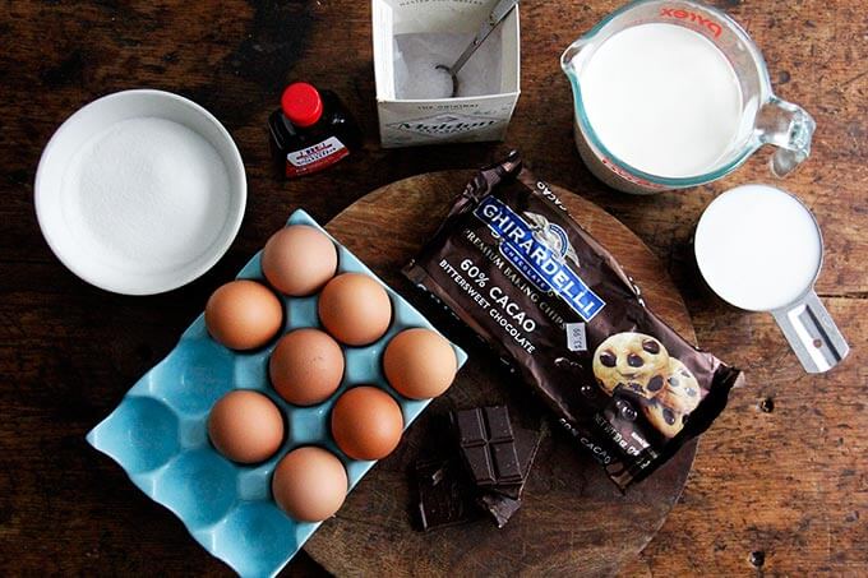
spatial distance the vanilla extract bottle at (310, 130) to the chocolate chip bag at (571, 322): 19.5 cm
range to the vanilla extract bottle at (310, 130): 73.5 cm
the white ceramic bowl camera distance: 74.3 cm
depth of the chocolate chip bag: 74.2 cm
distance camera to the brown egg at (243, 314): 68.6 cm
